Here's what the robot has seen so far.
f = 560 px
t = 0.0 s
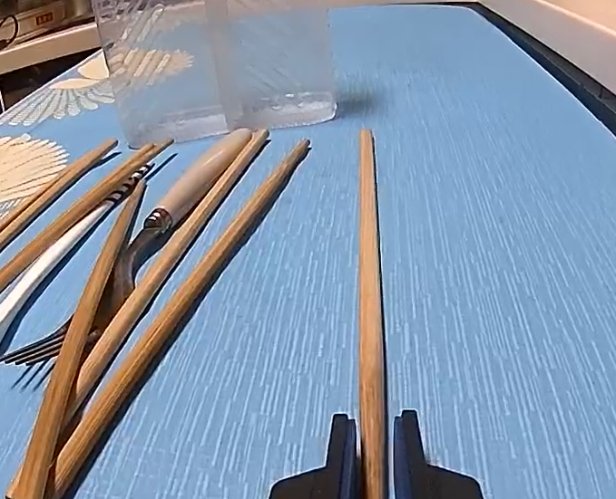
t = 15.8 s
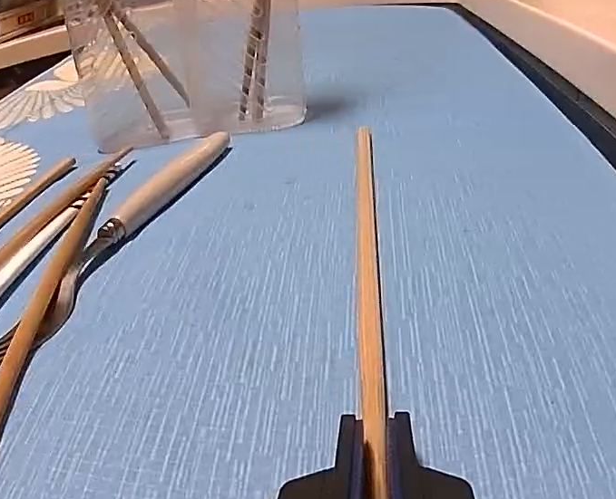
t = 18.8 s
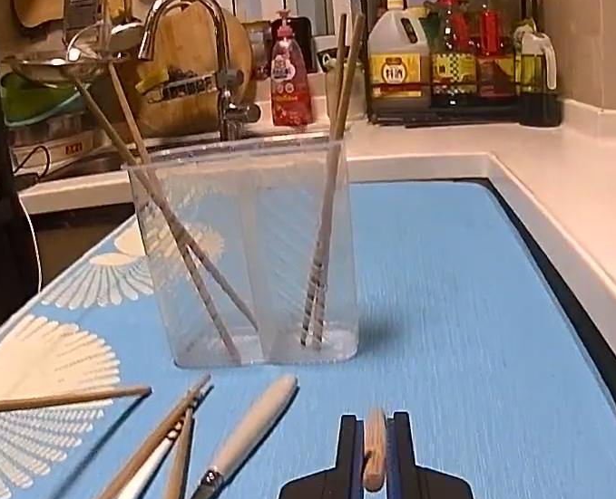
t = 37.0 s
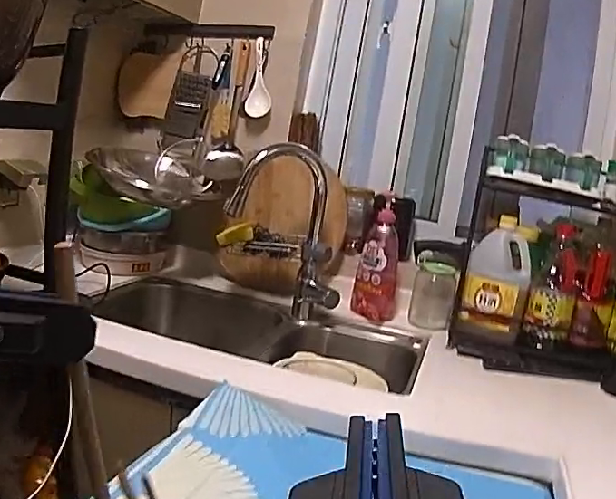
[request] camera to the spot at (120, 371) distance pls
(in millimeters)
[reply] 860
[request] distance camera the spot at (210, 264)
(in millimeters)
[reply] 1418
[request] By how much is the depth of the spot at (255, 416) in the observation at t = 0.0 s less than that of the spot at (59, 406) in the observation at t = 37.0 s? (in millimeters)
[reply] 742
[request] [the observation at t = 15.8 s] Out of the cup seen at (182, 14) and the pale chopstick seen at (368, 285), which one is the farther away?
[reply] cup
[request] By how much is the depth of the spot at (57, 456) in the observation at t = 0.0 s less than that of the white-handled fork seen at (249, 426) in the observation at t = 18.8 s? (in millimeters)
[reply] 180
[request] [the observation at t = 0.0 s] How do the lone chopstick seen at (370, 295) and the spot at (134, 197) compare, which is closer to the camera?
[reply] lone chopstick seen at (370, 295)
